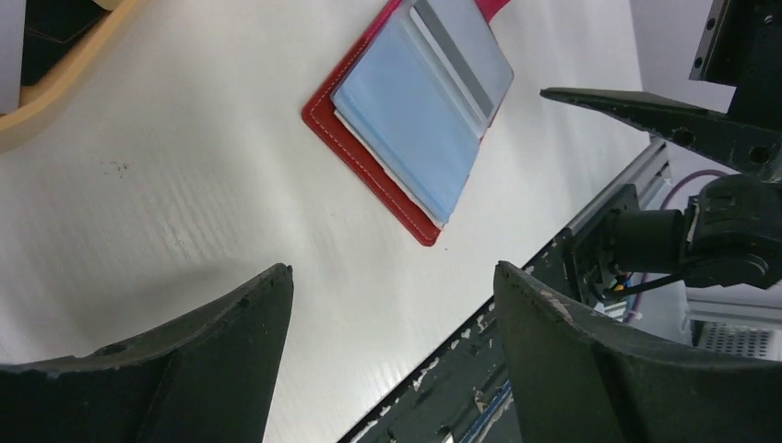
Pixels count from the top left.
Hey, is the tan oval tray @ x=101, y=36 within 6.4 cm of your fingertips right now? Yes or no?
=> no
